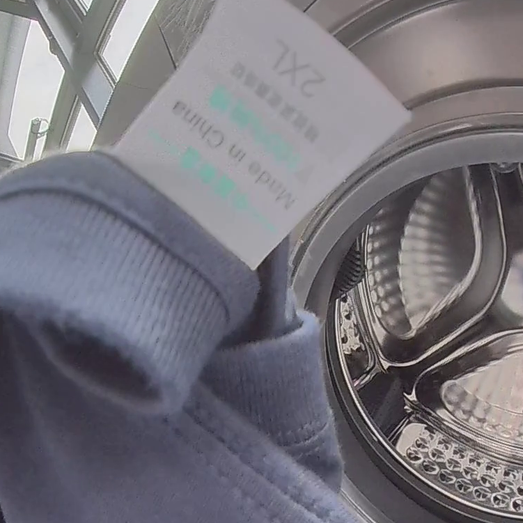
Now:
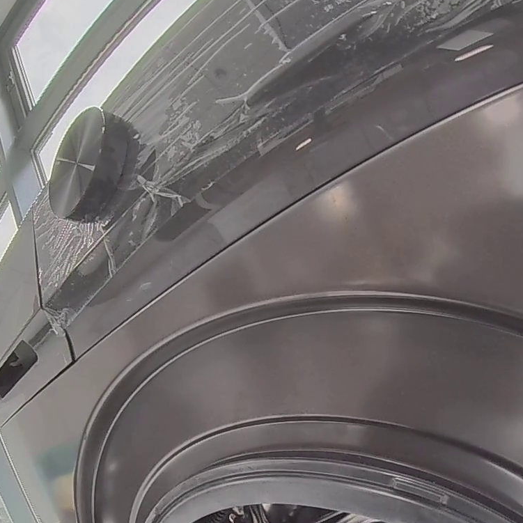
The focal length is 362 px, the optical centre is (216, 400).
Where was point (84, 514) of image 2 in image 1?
hidden
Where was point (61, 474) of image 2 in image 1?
hidden
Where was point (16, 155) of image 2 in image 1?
[80, 60]
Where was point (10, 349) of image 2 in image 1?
hidden
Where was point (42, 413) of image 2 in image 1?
hidden
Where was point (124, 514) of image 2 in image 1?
hidden
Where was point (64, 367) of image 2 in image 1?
hidden
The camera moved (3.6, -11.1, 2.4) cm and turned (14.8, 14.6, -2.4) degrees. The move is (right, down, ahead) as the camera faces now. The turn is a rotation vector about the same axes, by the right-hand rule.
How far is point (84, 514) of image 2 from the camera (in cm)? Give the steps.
Match in image 1: hidden, so can't triangulate
Estimated depth ~ 29.1 cm
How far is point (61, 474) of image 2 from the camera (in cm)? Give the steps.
Match in image 1: hidden, so can't triangulate
Estimated depth ~ 29.0 cm
